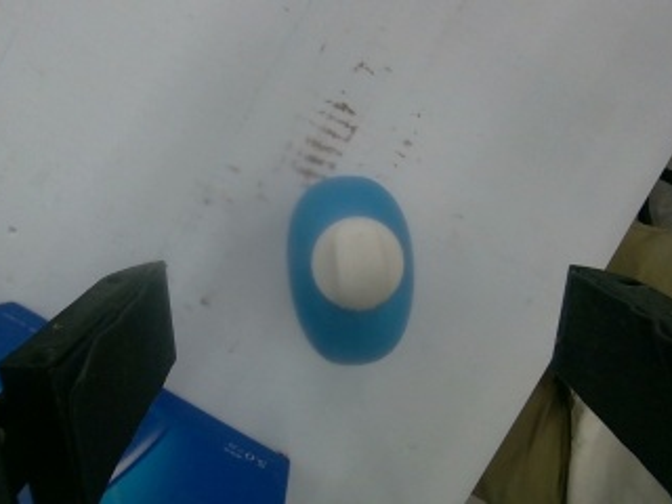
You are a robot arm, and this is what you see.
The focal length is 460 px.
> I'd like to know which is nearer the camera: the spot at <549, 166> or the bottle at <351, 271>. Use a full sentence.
Weighing the spot at <549, 166> against the bottle at <351, 271> for camera distance, the nearer is the bottle at <351, 271>.
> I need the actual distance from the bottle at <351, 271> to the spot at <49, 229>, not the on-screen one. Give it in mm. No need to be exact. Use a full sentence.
distance from the bottle at <351, 271> to the spot at <49, 229> is roughly 288 mm
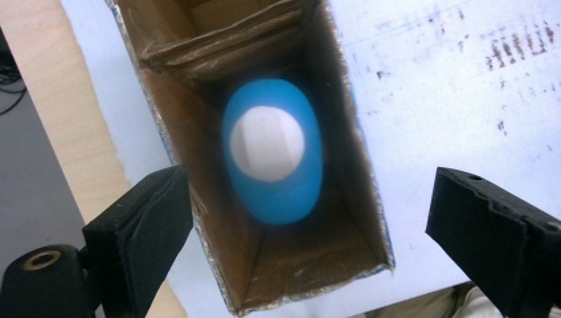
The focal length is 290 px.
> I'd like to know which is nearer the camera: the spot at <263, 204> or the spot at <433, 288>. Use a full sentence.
Weighing the spot at <263, 204> against the spot at <433, 288> for camera distance, the nearer is the spot at <263, 204>.
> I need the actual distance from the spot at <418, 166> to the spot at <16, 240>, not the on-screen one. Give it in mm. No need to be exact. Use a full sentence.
distance from the spot at <418, 166> to the spot at <16, 240> is roughly 1426 mm
